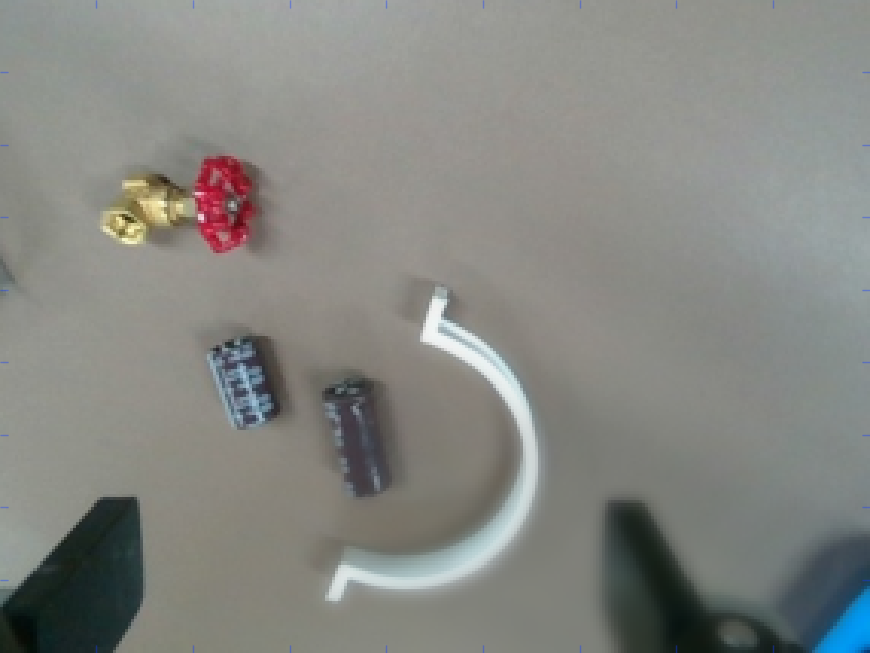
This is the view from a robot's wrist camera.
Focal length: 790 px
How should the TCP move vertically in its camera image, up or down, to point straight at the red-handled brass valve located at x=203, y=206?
To point straight at the red-handled brass valve located at x=203, y=206, the robot's hand shifts in its camera picture up.

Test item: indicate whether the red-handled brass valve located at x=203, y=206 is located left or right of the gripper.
The red-handled brass valve located at x=203, y=206 lies to the gripper's left.

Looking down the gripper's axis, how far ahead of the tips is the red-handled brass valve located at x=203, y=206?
Looking down the gripper's axis, the fingertips are behind the red-handled brass valve located at x=203, y=206 by 0.239 m.

